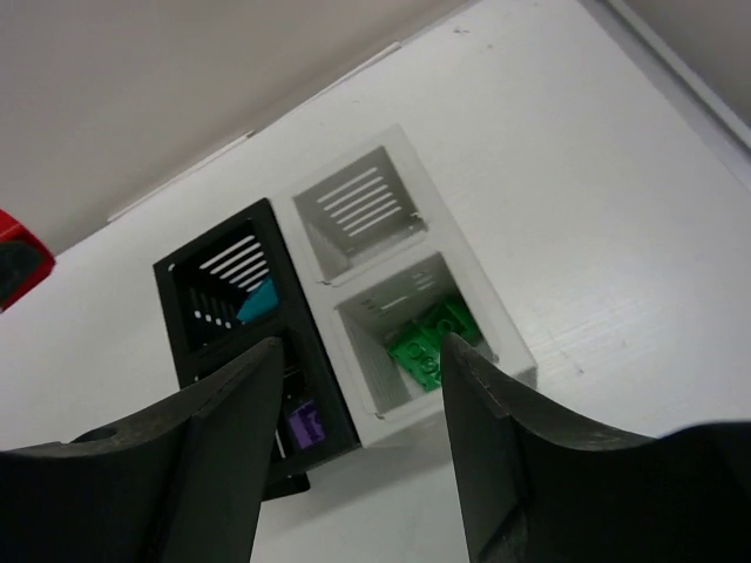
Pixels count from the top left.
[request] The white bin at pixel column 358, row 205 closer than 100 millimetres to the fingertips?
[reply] No
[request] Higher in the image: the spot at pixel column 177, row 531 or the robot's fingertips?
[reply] The robot's fingertips
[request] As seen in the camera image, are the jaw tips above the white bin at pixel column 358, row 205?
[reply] No
